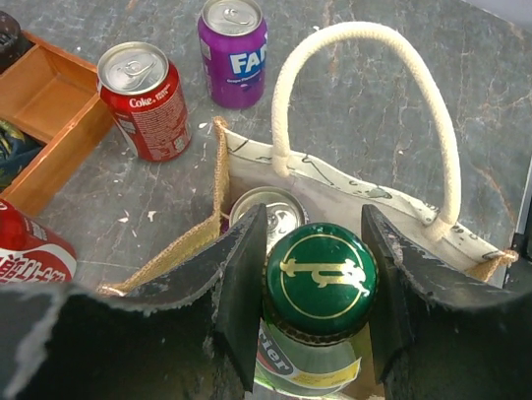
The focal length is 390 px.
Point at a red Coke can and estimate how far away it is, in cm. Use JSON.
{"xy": [141, 90], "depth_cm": 30.2}
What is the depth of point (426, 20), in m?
0.558
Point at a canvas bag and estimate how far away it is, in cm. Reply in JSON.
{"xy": [332, 197], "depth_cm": 28.5}
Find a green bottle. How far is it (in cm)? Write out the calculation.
Position in the image: (320, 282)
Edges: (263, 302), (366, 317)
Size in the image = √((366 - 263)² + (317 - 302)²) = 104 px
Real size ≈ 2.8 cm
Distance from the camera = focal length × real size / size in the image = 390 × 2.8 / 104 = 10.5 cm
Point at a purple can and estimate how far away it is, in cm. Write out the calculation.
Position in the image: (232, 26)
Edges: (202, 51), (266, 51)
Size in the image = 266 - 202 = 64 px
Real size ≈ 6.0 cm
Distance from the camera = focal length × real size / size in the image = 390 × 6.0 / 64 = 36.6 cm
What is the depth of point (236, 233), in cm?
11.2
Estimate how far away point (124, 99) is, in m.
0.301
